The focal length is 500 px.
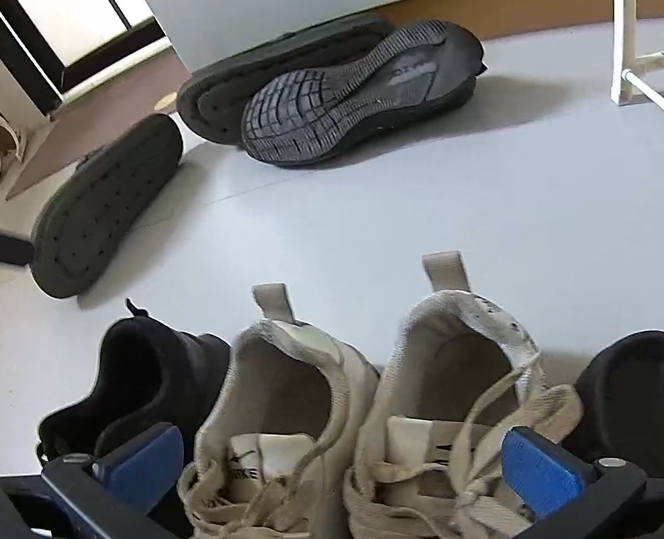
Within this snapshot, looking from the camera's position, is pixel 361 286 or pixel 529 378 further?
pixel 361 286

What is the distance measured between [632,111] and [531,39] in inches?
8.51

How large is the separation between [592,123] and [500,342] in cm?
33.4

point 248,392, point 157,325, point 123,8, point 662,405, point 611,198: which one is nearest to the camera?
point 662,405

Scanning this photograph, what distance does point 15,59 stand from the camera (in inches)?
44.67

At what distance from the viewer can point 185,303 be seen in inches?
19.87

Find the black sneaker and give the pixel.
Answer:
[150, 374]

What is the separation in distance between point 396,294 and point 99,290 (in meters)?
0.40

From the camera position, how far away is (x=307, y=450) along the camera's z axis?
228 mm

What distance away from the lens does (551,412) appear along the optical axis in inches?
7.24

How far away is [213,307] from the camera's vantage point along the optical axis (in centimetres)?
48.3

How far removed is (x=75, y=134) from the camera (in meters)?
1.05

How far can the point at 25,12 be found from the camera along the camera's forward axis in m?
1.06

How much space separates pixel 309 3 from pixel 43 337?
1.857ft

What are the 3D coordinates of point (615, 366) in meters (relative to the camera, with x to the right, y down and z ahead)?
(0.159, 0.052, 0.244)

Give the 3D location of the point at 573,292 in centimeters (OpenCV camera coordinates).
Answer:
(18.1, 1.5, 34.3)

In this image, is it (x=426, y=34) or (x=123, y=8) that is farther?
(x=123, y=8)

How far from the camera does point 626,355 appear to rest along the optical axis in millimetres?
244
